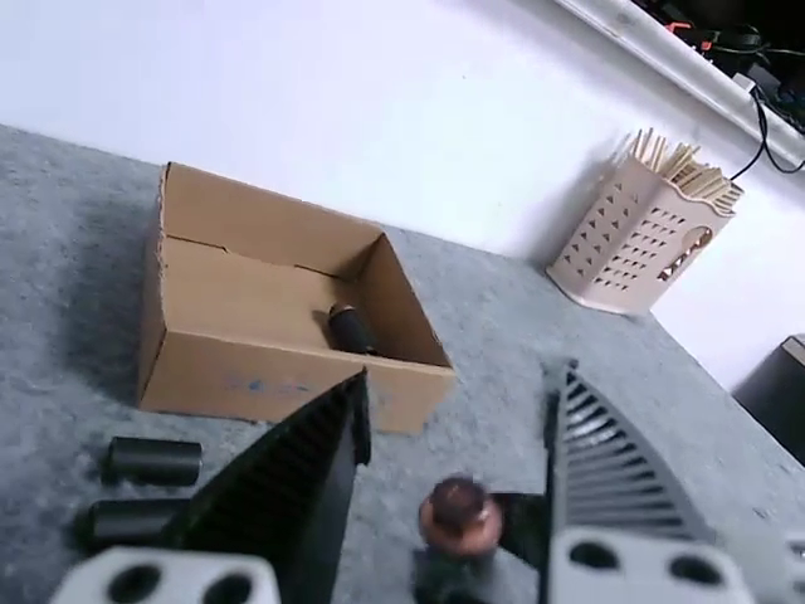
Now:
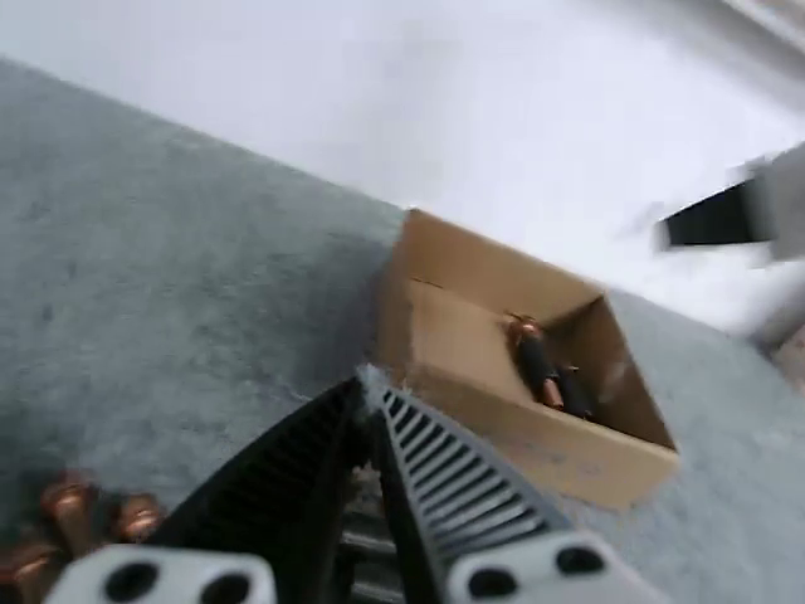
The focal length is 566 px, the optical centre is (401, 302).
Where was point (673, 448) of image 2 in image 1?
[449, 366]
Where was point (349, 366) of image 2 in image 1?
[103, 346]
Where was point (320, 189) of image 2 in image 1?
[64, 153]
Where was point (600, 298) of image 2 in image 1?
[382, 236]
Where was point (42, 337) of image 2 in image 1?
out of view
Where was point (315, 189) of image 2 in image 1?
[57, 154]
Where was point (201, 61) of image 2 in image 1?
out of view
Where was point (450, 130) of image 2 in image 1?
[209, 78]
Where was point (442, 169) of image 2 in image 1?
[208, 122]
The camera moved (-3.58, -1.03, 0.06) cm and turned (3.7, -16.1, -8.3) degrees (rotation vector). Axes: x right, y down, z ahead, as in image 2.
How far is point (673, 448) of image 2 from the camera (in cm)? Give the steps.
Match in image 1: (449, 366)
Lens distortion: small
Corrected for the turn = (449, 366) rotated by (-3.7, 16.1, 8.3) degrees = (605, 428)
Parallax in x = 605 - 673 = -68 px
Pixels from centre = 605 - 401 = 204 px
Depth = (focal length * move right - pixels from centre * move ahead) / parallax = (566 * (-3.58) - 204 * 0.06) / (-68) = (-2026.28 - 12.24) / (-68) = -2038.52 / (-68) = 30.0 cm
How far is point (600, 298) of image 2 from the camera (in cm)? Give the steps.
Match in image 1: (382, 236)
Lens distortion: small
Corrected for the turn = (382, 236) rotated by (-3.7, 16.1, 8.3) degrees = (551, 281)
Parallax in x = 551 - 600 = -49 px
Pixels from centre = 551 - 401 = 150 px
Depth = (focal length * move right - pixels from centre * move ahead) / parallax = (566 * (-3.58) - 150 * 0.06) / (-49) = (-2026.28 - 9) / (-49) = -2035.28 / (-49) = 41.5 cm
